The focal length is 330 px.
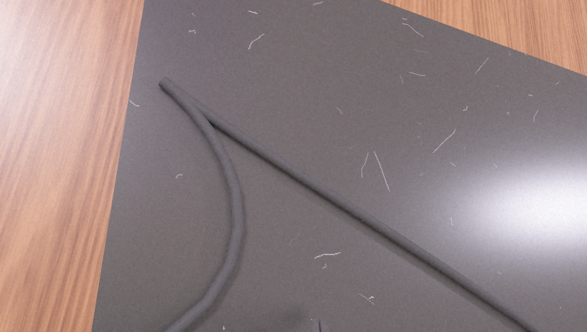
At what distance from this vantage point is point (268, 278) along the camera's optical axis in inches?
5.45

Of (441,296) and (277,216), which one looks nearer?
(277,216)

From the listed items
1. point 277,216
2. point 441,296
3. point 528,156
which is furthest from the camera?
point 528,156

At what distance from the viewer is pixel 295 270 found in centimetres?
14.4

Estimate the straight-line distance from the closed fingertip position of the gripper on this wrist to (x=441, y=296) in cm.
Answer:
7.6

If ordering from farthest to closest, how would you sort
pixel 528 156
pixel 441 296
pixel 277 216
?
pixel 528 156 → pixel 441 296 → pixel 277 216

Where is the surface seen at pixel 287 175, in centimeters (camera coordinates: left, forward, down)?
(0.3, 15.2, 0.4)

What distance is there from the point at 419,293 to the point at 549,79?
205 mm

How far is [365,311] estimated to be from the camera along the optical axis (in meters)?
0.152

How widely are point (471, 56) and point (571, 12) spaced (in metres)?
0.154

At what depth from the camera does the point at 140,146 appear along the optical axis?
0.130 metres

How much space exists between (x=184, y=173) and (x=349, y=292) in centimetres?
9.0

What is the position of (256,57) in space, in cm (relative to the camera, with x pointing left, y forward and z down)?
(1.8, 15.9, -5.1)

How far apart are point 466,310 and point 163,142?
0.171 metres

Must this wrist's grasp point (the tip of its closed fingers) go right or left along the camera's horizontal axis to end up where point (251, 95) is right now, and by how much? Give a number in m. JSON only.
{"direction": "left", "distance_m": 0.029}

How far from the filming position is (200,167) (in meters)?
0.137

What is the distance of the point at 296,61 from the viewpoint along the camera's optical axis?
167 millimetres

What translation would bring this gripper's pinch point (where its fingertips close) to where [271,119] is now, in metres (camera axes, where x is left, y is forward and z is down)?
(0.020, 0.021, -0.084)

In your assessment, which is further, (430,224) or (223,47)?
(430,224)

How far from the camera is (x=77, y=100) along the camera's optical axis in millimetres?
126

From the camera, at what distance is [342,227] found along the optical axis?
157 mm

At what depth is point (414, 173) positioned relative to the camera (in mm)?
182

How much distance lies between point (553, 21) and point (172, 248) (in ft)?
1.102

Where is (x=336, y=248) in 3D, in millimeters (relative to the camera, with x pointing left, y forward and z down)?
(-20, 154, 38)

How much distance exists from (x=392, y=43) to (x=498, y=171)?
0.103m
